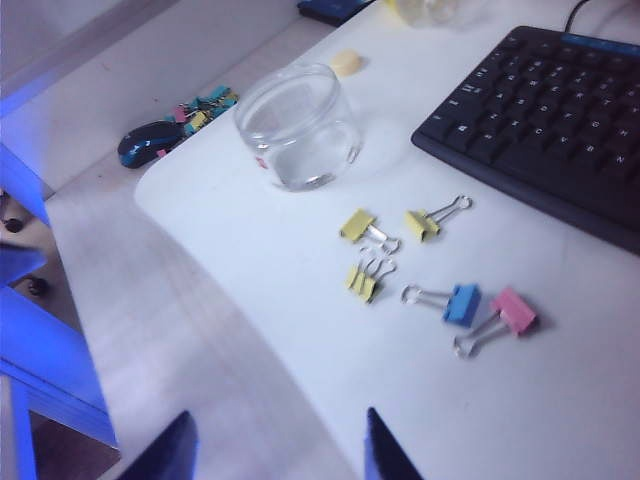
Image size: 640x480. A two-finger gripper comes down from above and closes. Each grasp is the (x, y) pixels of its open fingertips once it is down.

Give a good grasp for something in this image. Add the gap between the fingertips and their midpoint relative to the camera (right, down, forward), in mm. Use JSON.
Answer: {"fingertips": [[488, 269], [545, 363]], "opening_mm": 68, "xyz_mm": [111, 44, 269]}

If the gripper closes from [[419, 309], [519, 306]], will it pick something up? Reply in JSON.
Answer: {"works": false, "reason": "slips"}

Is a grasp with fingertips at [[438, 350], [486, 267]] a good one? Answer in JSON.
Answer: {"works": true}

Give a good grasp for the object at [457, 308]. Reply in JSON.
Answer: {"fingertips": [[445, 347], [479, 269]]}

